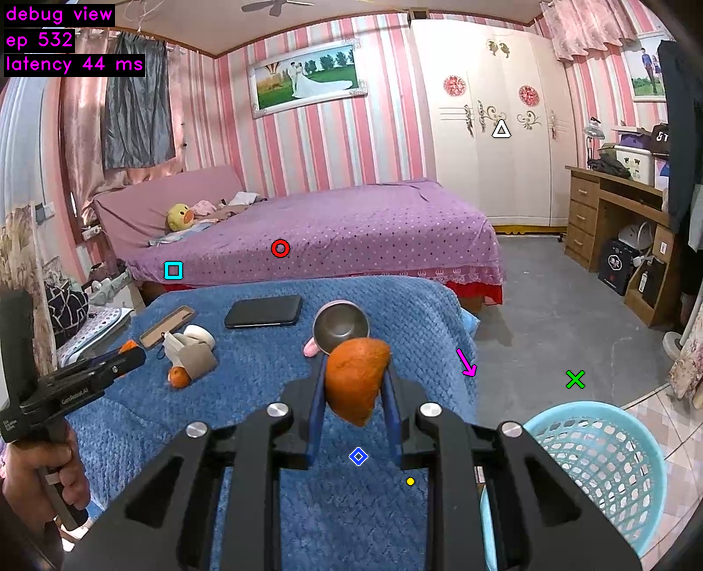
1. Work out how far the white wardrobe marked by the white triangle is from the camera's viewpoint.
1818 millimeters.
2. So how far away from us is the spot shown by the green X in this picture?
743 millimeters.
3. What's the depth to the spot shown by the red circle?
1129 millimeters.
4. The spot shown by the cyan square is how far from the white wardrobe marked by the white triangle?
2717 millimeters.
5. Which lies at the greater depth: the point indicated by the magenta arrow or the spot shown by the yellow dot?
The point indicated by the magenta arrow.
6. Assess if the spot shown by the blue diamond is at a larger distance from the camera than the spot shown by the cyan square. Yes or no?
No.
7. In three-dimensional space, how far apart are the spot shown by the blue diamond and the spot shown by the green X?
1019 millimeters.
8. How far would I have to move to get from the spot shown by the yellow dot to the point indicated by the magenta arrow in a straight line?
256 millimeters.
